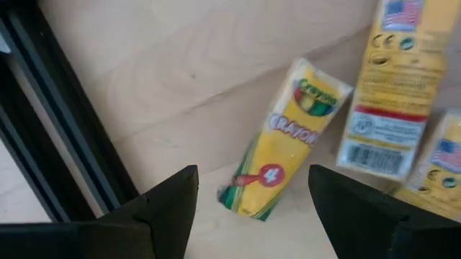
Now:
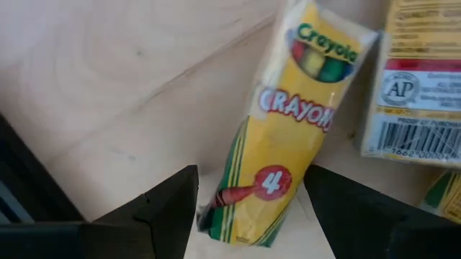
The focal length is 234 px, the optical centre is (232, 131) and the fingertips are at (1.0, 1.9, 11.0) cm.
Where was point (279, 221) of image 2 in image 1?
[273, 202]
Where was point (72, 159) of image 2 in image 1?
[133, 142]
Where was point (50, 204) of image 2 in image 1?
[116, 172]
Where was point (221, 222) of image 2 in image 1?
[233, 197]
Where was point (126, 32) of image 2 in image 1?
[186, 62]
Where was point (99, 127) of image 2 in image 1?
[156, 122]
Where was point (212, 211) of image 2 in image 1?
[228, 189]
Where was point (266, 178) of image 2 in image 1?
[267, 172]
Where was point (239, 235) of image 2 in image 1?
[244, 208]
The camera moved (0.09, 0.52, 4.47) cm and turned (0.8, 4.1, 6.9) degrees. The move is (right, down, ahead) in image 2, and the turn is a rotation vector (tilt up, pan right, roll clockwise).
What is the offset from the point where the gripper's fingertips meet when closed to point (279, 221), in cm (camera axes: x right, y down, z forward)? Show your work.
Match in image 1: (273, 202)
Lens distortion: small
Corrected for the turn = (273, 202) rotated by (-0.8, -4.1, -6.9) degrees = (264, 200)
Parallax in y = 200 - 221 = -21 px
Pixels from centre = 200 - 131 = 69 px
Depth = (focal length · move down - pixels from centre · move ahead) / parallax = (234 · 0.52 - 69 · 4.47) / (-21) = (121.68 - 308.43) / (-21) = -186.75 / (-21) = 8.9 cm
Right of the camera = (x - centre x) · depth / focal length = (279 - 232) · 8.9 / 234 = 1.8 cm
Down from the camera = (y - centre y) · depth / focal length = (221 - 131) · 8.9 / 234 = 3.4 cm
Offset = (right, down, depth) - fingertips = (1.8, 3.4, 8.9) - (1.0, 1.9, 11.0) = (0.8, 1.5, -2.1) cm
Would the fingertips close on that exact spot? yes
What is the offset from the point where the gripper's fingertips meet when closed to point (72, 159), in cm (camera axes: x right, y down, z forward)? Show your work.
Match in image 1: (133, 142)
Lens distortion: small
Corrected for the turn = (133, 142) rotated by (-0.8, -4.1, -6.9) degrees = (115, 159)
Parallax in x = 115 - 72 = 43 px
Pixels from centre = 115 - 232 = -117 px
Depth = (focal length · move right - pixels from centre · move ahead) / parallax = (234 · 0.09 - (-117) · 4.47) / 43 = (21.06 - (-522.99)) / 43 = 544.05 / 43 = 12.7 cm
Right of the camera = (x - centre x) · depth / focal length = (72 - 232) · 12.7 / 234 = -8.7 cm
Down from the camera = (y - centre y) · depth / focal length = (159 - 131) · 12.7 / 234 = 1.5 cm
Offset = (right, down, depth) - fingertips = (-8.7, 1.5, 12.7) - (1.0, 1.9, 11.0) = (-9.7, -0.4, 1.7) cm
Would the fingertips close on that exact spot? no
